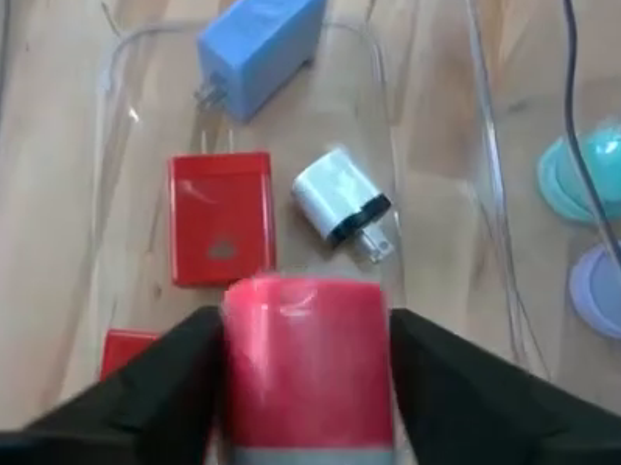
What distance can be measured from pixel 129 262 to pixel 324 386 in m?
0.172

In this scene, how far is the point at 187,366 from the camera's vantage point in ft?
0.248

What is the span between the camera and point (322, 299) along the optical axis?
0.304 ft

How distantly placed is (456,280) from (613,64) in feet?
0.482

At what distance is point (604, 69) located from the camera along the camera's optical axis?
0.925 feet

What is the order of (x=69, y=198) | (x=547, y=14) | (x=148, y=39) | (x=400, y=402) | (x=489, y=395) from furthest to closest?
(x=547, y=14) > (x=148, y=39) > (x=69, y=198) > (x=400, y=402) > (x=489, y=395)

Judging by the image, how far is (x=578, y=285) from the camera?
242mm

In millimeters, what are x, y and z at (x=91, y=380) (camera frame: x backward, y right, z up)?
(-220, -101, -68)

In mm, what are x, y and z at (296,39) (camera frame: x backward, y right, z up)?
(-231, -7, 87)

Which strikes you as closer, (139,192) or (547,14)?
(139,192)

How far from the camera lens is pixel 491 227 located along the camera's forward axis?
0.255m

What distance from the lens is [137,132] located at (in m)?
0.252

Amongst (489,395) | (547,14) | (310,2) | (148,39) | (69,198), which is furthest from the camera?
(547,14)

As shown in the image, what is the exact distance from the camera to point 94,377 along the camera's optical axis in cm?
22.1

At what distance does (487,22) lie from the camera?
11.19 inches

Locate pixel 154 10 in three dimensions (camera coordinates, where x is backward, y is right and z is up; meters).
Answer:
(-0.270, -0.085, 0.121)

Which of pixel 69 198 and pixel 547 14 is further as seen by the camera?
pixel 547 14

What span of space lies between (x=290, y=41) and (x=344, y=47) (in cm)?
5.4

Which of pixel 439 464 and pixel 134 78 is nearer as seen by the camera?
pixel 439 464

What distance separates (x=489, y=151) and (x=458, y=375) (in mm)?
209

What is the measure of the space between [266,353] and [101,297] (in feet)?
0.552

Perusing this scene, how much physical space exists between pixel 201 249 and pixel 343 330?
0.422 feet

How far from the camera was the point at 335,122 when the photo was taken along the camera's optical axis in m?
0.262
